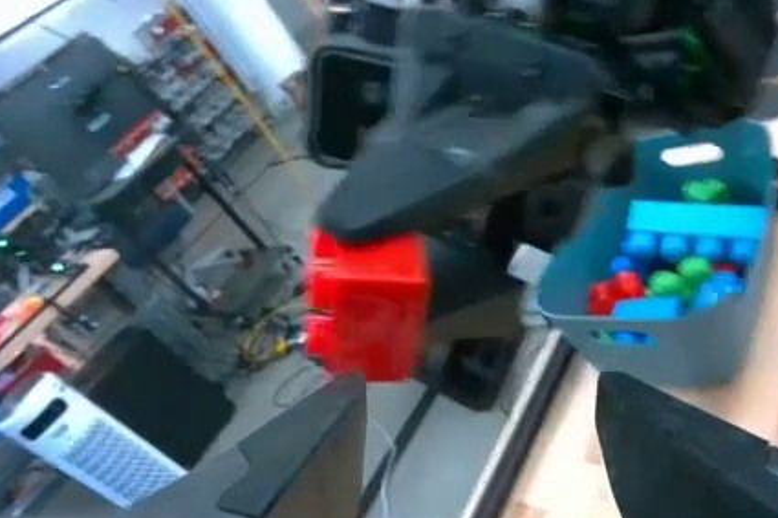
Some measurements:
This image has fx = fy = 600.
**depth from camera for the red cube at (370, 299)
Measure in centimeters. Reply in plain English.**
Along the camera's viewing axis, the red cube at (370, 299) is 12.4 cm out.

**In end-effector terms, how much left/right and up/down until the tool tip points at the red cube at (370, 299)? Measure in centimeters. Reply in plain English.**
The alignment correction needed for the red cube at (370, 299) in the gripper frame is 2.3 cm to the left and 1.2 cm up.

